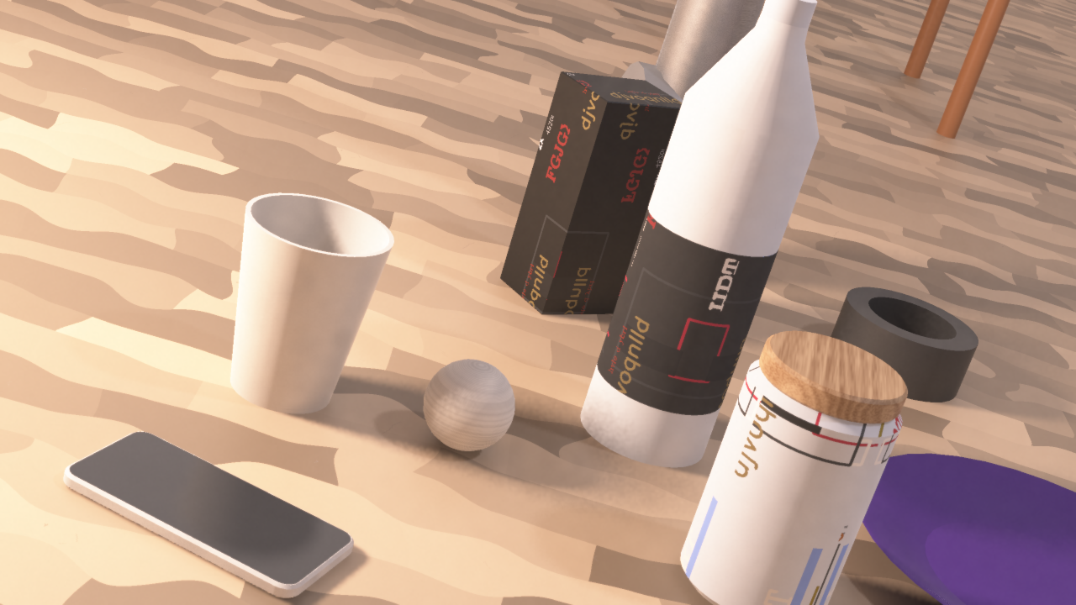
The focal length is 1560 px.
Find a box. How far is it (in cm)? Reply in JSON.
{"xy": [588, 192], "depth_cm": 117.4}
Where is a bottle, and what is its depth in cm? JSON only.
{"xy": [707, 245], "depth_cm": 96.8}
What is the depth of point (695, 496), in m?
1.004
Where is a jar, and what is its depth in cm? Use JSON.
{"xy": [794, 473], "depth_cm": 84.0}
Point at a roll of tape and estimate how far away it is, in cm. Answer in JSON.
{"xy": [905, 350], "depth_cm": 124.8}
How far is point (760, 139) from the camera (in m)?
0.942
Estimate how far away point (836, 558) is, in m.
0.870
